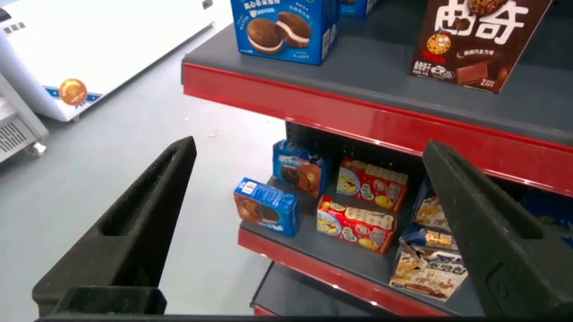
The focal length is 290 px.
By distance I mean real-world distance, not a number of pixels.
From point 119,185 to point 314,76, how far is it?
57.01 inches

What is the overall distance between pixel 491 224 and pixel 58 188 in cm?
184.9

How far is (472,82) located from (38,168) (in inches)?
79.02

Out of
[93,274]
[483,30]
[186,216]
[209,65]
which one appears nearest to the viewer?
[93,274]

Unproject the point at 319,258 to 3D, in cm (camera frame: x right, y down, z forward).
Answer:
(6.3, 18.9, 58.9)

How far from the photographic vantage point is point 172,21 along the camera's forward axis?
2301mm

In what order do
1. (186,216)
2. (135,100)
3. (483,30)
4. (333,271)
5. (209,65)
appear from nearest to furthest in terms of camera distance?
1. (483,30)
2. (209,65)
3. (333,271)
4. (186,216)
5. (135,100)

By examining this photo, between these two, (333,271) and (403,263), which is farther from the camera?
(333,271)

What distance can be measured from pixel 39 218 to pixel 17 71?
0.835 m

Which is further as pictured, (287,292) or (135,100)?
(135,100)

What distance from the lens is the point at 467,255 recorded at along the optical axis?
0.097 metres

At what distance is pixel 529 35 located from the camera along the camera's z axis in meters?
0.245

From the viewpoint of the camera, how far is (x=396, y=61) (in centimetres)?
33.7

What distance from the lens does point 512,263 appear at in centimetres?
7.7

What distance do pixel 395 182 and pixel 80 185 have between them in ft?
5.072

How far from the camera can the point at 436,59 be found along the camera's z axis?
293 millimetres

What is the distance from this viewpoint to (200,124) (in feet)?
5.671

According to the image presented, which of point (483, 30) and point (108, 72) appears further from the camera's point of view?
point (108, 72)

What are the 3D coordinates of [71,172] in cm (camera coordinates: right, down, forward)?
(-115.3, 3.6, 153.6)

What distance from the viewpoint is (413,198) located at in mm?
655

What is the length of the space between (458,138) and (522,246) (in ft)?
0.712

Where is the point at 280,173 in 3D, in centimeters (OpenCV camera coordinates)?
(-1.7, 2.1, 71.4)

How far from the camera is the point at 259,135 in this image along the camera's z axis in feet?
5.365
